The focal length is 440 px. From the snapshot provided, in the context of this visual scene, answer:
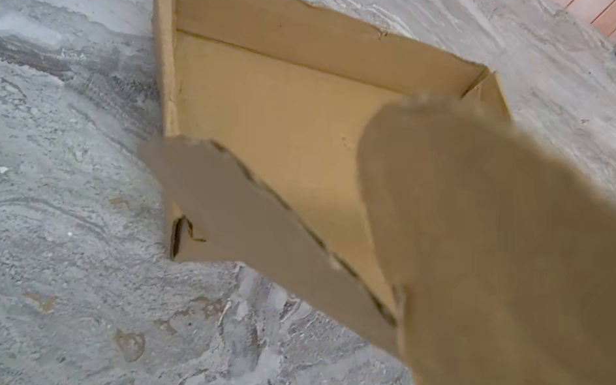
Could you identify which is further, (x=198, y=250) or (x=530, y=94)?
(x=530, y=94)

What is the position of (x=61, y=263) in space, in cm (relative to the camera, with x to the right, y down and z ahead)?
(-12.1, 3.5, 23.1)

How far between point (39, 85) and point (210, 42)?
0.112 metres

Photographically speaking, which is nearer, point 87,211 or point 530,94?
point 87,211

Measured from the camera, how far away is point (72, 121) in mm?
270

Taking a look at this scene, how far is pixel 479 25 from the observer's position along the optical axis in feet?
1.791

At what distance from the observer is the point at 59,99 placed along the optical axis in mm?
273

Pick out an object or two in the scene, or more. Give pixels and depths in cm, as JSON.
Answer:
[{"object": "box", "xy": [286, 106], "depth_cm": 34.5}]

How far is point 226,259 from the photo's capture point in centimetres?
26.7

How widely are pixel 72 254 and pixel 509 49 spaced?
0.526 metres

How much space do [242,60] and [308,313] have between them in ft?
0.591

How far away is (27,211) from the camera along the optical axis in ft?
0.776

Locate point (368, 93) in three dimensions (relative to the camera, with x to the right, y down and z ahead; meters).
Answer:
(0.054, -0.075, 0.393)

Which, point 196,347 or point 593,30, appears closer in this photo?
point 196,347

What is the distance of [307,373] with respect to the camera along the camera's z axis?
252mm

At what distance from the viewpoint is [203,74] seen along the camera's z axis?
324mm

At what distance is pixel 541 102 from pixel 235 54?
0.390m

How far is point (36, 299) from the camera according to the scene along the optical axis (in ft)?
0.716
